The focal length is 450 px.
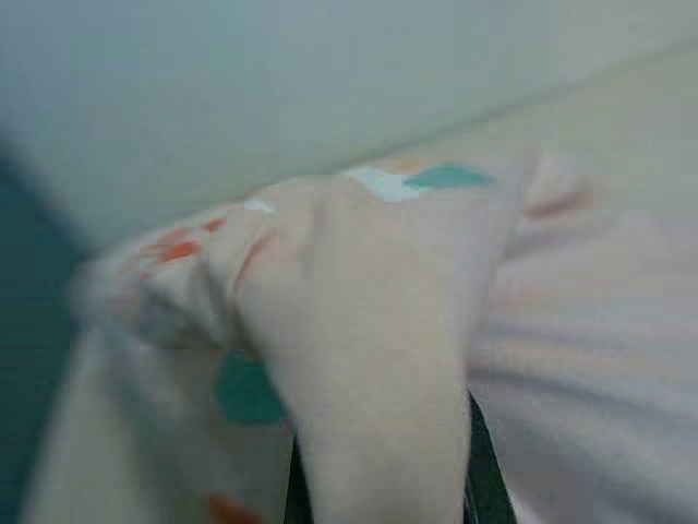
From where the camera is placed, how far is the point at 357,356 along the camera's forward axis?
70mm

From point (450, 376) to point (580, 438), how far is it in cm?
3.8

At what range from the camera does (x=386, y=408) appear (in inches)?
2.59

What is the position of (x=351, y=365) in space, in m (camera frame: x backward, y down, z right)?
(-0.069, 0.016, 0.000)

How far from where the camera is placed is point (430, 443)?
64mm

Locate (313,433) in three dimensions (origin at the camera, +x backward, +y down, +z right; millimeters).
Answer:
(-65, 26, -5)

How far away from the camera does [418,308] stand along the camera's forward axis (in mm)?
77

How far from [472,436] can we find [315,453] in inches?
0.89

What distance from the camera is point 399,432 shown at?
0.06 metres

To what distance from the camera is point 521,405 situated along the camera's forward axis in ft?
0.31

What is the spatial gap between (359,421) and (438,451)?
12 mm

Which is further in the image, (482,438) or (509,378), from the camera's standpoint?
(509,378)

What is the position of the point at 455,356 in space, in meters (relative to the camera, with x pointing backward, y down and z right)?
(-0.071, 0.016, 0.017)

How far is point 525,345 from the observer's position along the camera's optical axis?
0.340 feet

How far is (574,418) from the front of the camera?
88 millimetres

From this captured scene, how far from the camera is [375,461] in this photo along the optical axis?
63 mm
